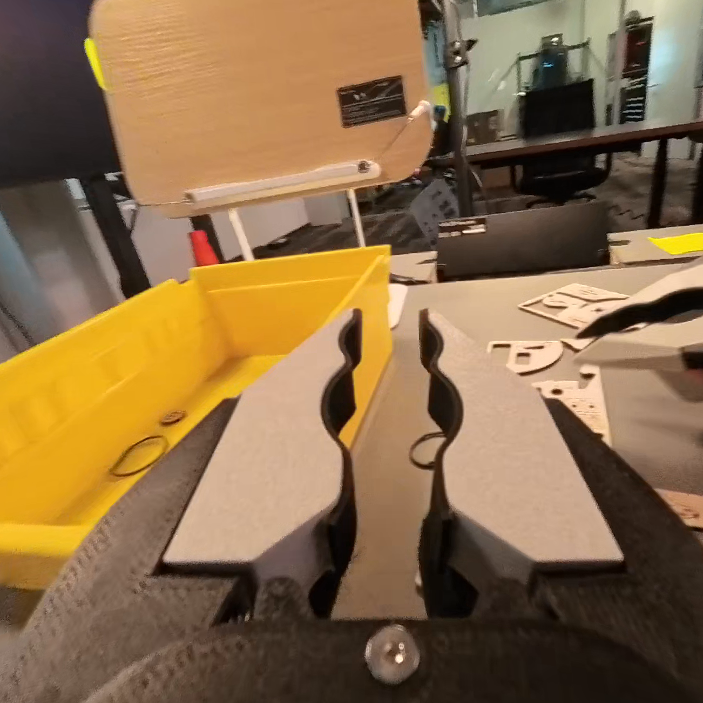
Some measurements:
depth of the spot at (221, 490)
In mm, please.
77 mm from the camera.
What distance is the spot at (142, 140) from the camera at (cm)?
Its depth is about 50.6 cm.
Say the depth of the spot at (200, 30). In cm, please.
I'd say 47.8 cm.
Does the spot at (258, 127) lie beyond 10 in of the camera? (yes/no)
Yes
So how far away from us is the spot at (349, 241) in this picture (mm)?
About 4461 mm from the camera.
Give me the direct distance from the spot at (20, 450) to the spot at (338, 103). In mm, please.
Close to 413 mm.
